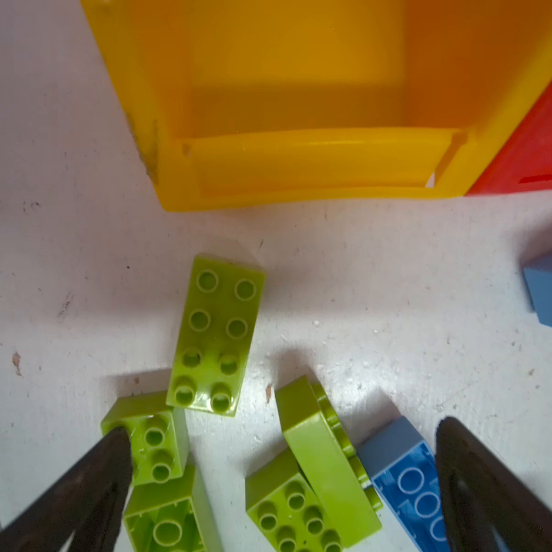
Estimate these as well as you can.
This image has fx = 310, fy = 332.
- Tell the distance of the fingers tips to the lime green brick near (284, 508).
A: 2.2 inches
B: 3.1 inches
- B
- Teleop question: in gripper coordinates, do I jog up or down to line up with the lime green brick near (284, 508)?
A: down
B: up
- A
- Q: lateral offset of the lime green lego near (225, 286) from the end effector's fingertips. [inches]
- Left: 0.6 inches.
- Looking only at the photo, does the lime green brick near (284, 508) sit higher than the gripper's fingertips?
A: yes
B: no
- B
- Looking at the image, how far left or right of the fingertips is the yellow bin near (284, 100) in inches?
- Right: 0.4 inches.
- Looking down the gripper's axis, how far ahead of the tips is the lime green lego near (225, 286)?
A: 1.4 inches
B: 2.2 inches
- B
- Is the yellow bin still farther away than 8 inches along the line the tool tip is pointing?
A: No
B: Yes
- A
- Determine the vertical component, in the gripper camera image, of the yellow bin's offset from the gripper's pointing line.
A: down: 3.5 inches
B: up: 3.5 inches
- B
